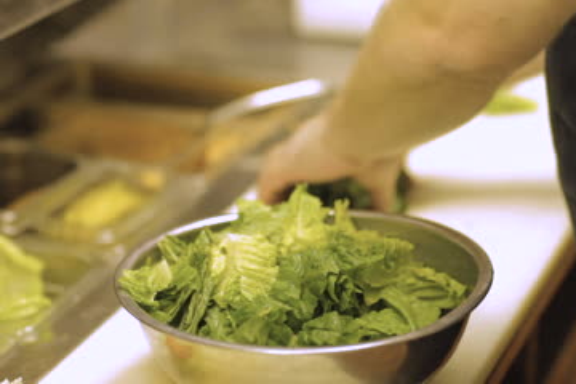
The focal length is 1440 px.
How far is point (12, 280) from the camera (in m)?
1.39
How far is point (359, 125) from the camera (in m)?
1.32
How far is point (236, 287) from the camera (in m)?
1.16
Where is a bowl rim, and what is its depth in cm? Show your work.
Position in the image: (316, 351)
Edge pixels: (117, 296), (492, 284)
Size in pixels = √((492 - 117)² + (296 - 284)²) = 375 px
Actual size ≈ 30.0 cm
Depth = focal length × actual size / size in pixels = 1440 × 30.0 / 375 = 115.2 cm
